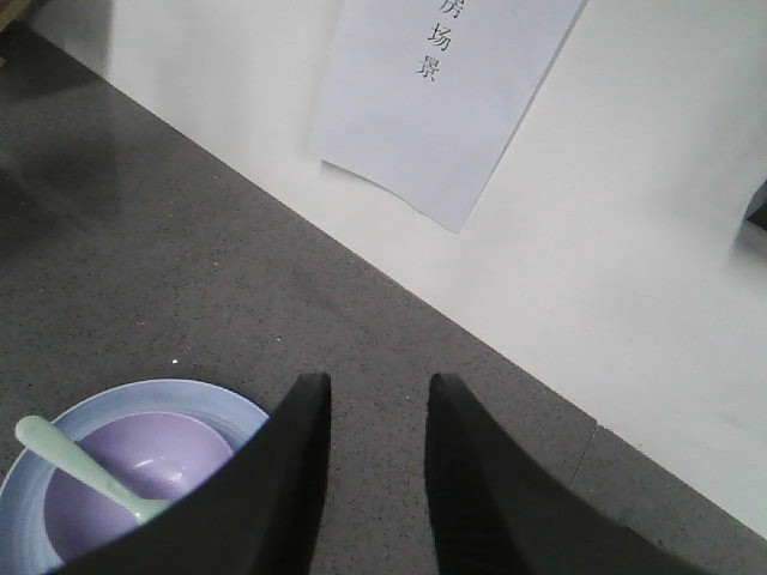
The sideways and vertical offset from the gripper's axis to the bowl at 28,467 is 10 inches to the left and 9 inches down.
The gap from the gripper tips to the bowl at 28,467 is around 17 inches.
